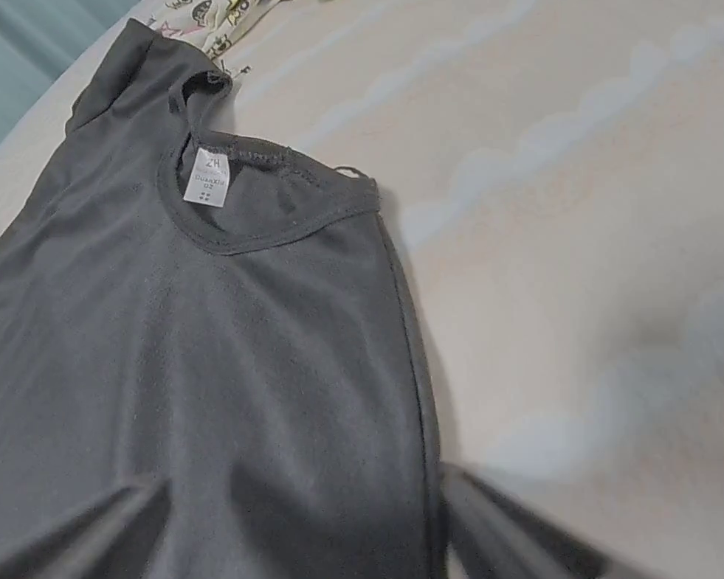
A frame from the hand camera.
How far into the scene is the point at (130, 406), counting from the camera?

12.9cm

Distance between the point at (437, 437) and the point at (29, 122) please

116.9cm

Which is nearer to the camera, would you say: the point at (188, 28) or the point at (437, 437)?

the point at (437, 437)

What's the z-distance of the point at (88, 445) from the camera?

13.1cm

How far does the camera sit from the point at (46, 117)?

59.5cm

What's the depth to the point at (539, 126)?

12.5cm

